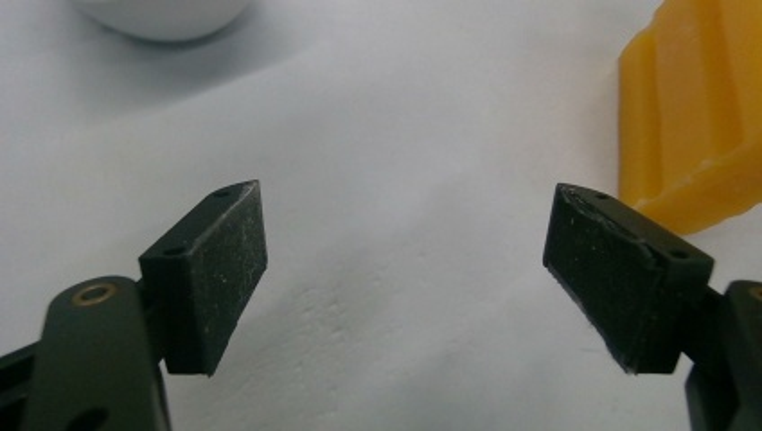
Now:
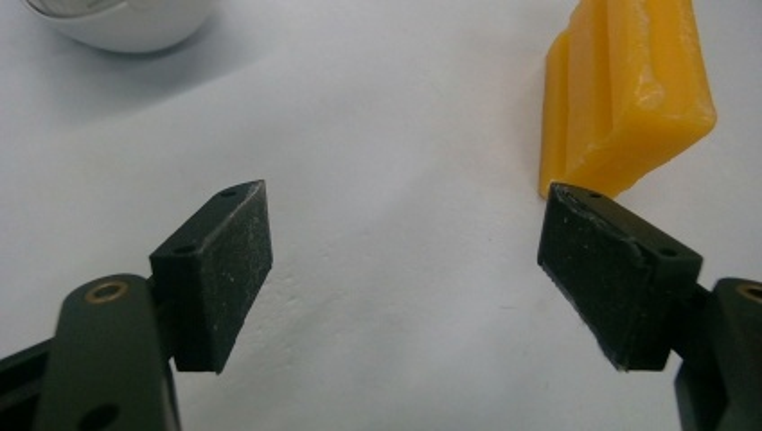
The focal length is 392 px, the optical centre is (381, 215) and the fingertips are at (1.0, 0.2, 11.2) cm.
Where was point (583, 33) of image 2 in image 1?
[678, 29]
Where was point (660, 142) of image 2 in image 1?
out of view
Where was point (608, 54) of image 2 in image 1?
[724, 52]
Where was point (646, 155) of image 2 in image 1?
out of view
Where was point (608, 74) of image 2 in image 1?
[727, 76]
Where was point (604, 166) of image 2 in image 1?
[717, 186]
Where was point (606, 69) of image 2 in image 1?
[723, 70]
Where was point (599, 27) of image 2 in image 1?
[707, 22]
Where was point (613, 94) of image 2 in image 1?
[742, 99]
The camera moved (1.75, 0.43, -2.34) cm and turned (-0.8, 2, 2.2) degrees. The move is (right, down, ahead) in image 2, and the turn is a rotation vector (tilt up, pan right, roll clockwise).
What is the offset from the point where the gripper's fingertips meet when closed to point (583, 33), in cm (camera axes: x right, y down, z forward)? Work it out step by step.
In image 1: (678, 29)
Lens distortion: small
With the camera's turn undone = (678, 29) rotated by (0.8, -2, -2.2) degrees = (652, 16)
Shift in x = 652 - 583 = 69 px
Pixels from centre = 652 - 381 = 271 px
Depth = (focal length · move right - pixels from centre · move ahead) / shift = (392 · 1.75 - 271 · (-2.34)) / 69 = (686 - (-634.14)) / 69 = 1320.14 / 69 = 19.1 cm
Right of the camera ≈ 10.0 cm
Down from the camera ≈ -9.0 cm
From the fingertips = (right, down, depth) - fingertips = (10.0, -9.0, 19.1) - (1.0, 0.2, 11.2) = (9.0, -9.2, 7.9) cm
Between the fingers? no
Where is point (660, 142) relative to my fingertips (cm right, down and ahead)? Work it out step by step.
In image 1: out of view, so can't triangulate
Depth ≈ 13.7 cm
Right of the camera ≈ 9.9 cm
Down from the camera ≈ -2.6 cm
From the fingertips = (right, down, depth) - fingertips = (9.9, -2.6, 13.7) - (1.0, 0.2, 11.2) = (8.9, -2.8, 2.5) cm
Between the fingers? no
